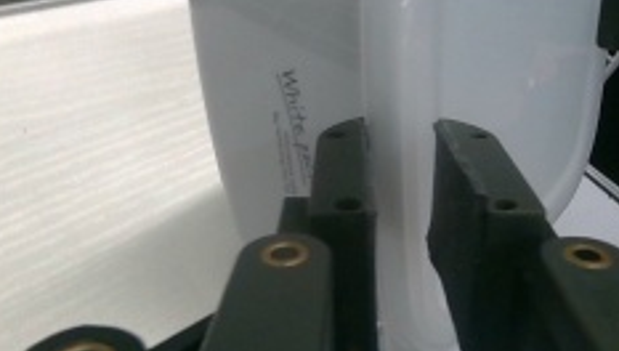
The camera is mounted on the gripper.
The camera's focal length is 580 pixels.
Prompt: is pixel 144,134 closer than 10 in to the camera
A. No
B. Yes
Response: A

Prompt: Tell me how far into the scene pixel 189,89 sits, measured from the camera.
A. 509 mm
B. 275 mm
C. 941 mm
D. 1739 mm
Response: A

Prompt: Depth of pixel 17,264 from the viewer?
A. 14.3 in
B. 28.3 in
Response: A

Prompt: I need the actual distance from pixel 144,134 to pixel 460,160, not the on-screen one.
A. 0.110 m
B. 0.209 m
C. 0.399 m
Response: C

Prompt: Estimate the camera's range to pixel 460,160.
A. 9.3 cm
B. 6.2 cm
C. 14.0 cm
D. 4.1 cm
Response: A

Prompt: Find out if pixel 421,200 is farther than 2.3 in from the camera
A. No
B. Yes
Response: B

